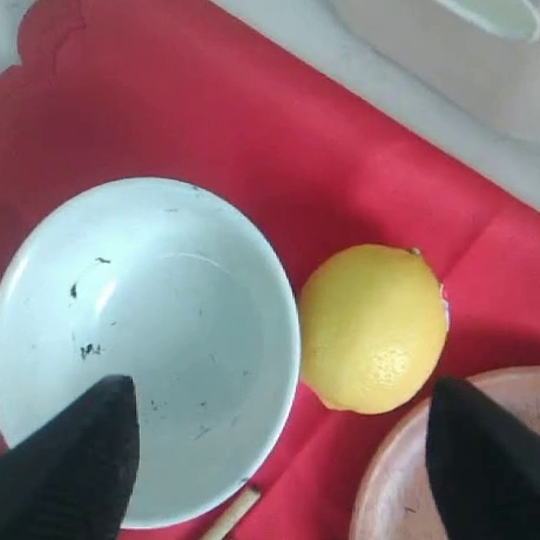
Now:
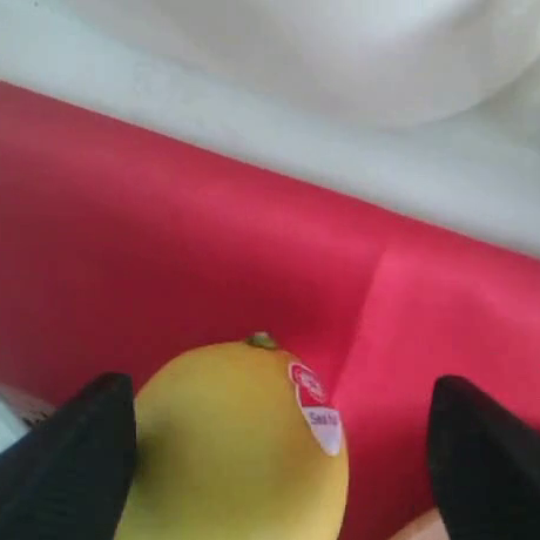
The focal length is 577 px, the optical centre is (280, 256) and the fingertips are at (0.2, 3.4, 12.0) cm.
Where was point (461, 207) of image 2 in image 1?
out of view
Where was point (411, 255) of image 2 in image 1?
[515, 223]
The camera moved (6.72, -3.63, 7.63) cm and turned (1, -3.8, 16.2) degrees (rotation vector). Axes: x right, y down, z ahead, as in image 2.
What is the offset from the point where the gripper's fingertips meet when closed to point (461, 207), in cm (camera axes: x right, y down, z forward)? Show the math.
In image 1: out of view, so can't triangulate
Depth ≈ 15.7 cm
Right of the camera = (x - centre x) * depth / focal length = (461 - 280) * 15.7 / 577 = 4.9 cm
Down from the camera = (y - centre y) * depth / focal length = (207 - 256) * 15.7 / 577 = -1.3 cm
Offset = (right, down, depth) - fingertips = (4.9, -1.3, 15.7) - (0.2, 3.4, 12.0) = (4.7, -4.7, 3.7) cm
Is that point where the fingertips would close? no
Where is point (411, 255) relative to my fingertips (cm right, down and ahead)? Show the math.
In image 1: (515, 223)
Lens distortion: small
Corrected for the turn = (515, 223) rotated by (-1, 3.8, -16.2) degrees = (542, 161)
Disparity in x = 542 - 411 = 131 px
Pixels from centre = 542 - 280 = 262 px
Depth = (focal length * move right - pixels from centre * move ahead) / disparity = (577 * 6.72 - 262 * 7.63) / 131 = (3877.44 - 1999.06) / 131 = 1878.38 / 131 = 14.3 cm
Right of the camera = (x - centre x) * depth / focal length = (411 - 280) * 14.3 / 577 = 3.2 cm
Down from the camera = (y - centre y) * depth / focal length = (255 - 256) * 14.3 / 577 = 0.0 cm
Offset = (right, down, depth) - fingertips = (3.2, 0.0, 14.3) - (0.2, 3.4, 12.0) = (3.0, -3.4, 2.3) cm
Is that point where the fingertips would close? no
